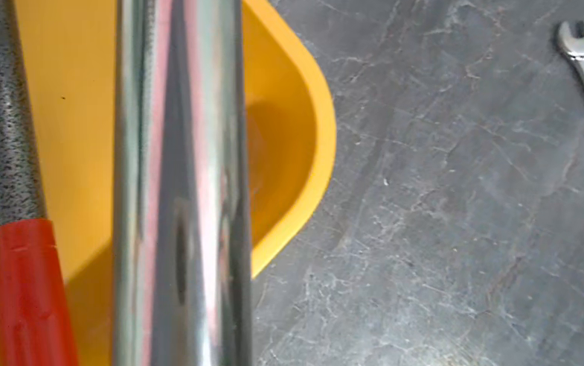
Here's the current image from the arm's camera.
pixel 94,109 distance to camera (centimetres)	25.7
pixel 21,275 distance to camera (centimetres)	17.2
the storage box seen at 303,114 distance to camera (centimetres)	21.9
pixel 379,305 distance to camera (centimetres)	28.5
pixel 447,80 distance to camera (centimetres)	30.2
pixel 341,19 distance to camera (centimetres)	29.3
